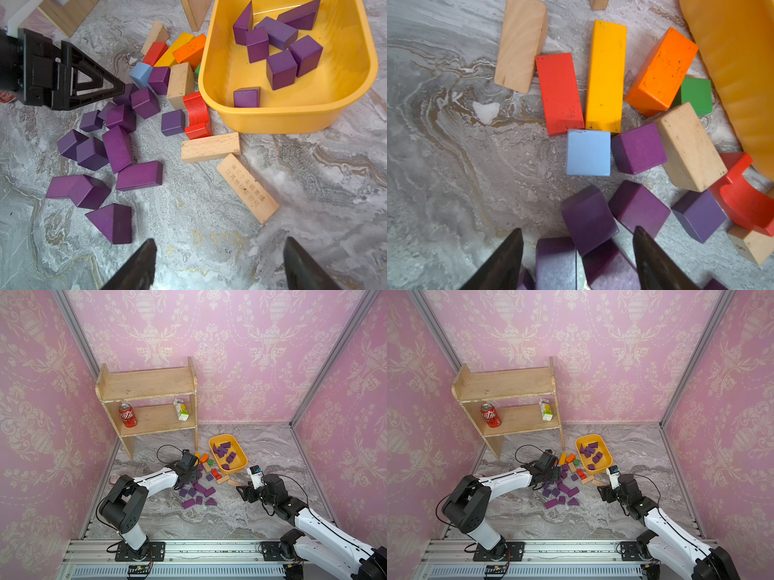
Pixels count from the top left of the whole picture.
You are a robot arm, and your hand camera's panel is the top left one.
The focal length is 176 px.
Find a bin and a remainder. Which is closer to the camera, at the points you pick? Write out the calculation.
Bin: pixel (278, 121), depth ≈ 17.3 cm
Remainder: pixel (118, 149), depth ≈ 24.5 cm
Depths: 17.3 < 24.5
Closer: bin
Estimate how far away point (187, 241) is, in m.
0.194
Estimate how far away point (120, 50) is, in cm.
38.3
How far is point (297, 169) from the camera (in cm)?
19.4
